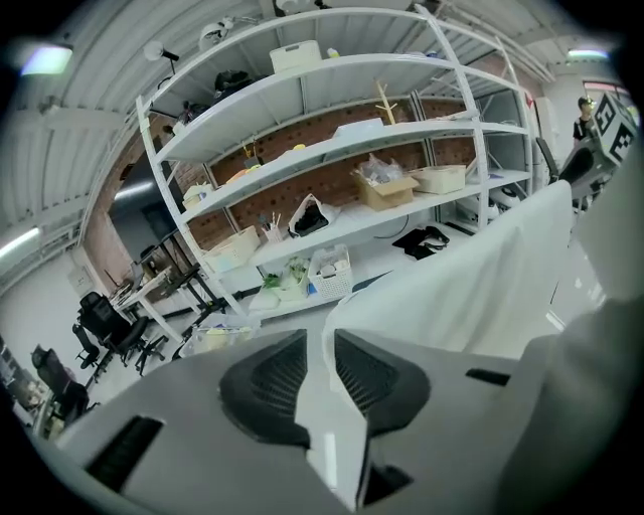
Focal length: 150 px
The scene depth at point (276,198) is 130 centimeters.
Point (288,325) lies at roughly 109 centimeters from the camera.
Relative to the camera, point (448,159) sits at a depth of 117 centimeters.
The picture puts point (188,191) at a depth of 68 centimeters.
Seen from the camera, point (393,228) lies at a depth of 143 centimeters.
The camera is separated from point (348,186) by 129 centimeters.
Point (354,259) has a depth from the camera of 127 centimeters.
